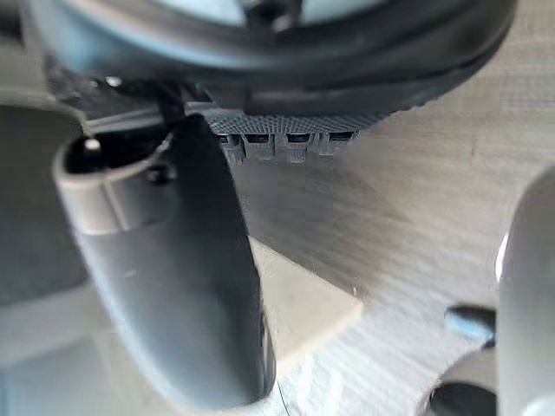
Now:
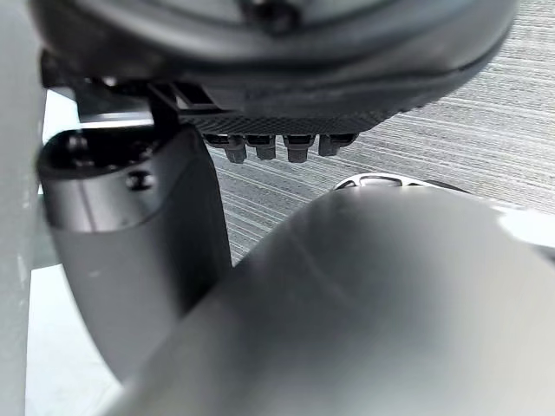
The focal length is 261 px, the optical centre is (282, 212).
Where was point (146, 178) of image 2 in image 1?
moved
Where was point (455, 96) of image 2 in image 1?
hidden
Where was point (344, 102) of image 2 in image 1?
on the gripper
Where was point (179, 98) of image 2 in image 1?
on the gripper
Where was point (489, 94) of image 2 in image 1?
hidden
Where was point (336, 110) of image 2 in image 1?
on the gripper
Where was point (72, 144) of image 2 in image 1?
on the gripper
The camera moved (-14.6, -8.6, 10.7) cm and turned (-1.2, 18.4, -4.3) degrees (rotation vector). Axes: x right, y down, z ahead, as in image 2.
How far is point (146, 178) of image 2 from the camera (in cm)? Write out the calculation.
Match in image 1: it moved, so can't triangulate
Depth by eye ≈ 4.9 cm
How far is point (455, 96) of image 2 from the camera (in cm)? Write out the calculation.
Match in image 1: hidden, so can't triangulate
Depth by eye ≈ 50.5 cm
